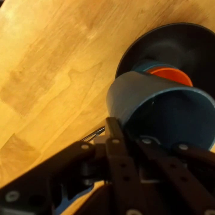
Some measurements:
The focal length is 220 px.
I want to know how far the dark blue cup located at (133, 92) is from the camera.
17 centimetres
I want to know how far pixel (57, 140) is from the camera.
45 centimetres
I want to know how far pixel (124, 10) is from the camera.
36 centimetres
